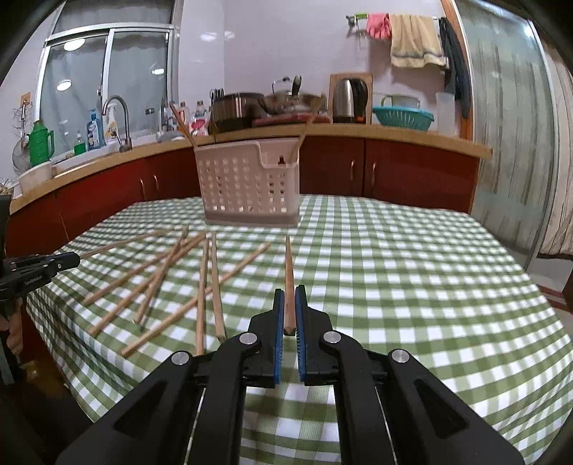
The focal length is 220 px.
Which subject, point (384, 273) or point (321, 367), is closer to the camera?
point (321, 367)

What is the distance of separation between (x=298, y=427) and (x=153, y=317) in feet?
0.58

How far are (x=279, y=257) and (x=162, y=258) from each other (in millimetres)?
180

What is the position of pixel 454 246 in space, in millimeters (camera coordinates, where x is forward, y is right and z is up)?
(293, 279, -8)

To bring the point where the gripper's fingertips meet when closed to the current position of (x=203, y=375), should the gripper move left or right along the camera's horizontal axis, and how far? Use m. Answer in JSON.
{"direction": "left", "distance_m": 0.030}

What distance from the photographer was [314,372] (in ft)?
0.20

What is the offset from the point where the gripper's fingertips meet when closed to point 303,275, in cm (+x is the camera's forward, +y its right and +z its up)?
(12.4, 1.7, -0.4)

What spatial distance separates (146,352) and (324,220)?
0.35 metres

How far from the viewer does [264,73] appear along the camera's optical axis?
1232mm

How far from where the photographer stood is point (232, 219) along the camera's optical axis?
388mm

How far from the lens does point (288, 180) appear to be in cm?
33.8

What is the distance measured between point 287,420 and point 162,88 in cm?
197.1

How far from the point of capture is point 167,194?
840 millimetres

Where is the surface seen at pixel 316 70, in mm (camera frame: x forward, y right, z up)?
(1047, 175, 1059)

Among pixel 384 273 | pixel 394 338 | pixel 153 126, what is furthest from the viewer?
pixel 153 126

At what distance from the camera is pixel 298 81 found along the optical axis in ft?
2.23

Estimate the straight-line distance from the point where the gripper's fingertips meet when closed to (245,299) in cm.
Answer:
10.3

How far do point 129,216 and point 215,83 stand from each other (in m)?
1.52

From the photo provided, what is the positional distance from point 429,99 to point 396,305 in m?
1.18

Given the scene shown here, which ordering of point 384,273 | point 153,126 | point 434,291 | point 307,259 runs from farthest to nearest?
1. point 153,126
2. point 307,259
3. point 384,273
4. point 434,291

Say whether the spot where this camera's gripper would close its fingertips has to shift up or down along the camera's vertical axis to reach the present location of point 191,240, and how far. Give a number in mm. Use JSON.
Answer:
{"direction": "up", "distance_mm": 38}

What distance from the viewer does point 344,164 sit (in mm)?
688

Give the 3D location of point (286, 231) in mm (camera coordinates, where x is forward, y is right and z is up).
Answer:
(363, -3, 16)

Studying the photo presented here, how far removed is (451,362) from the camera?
12.5cm

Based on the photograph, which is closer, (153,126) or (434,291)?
(434,291)

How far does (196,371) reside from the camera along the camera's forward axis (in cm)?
6.1
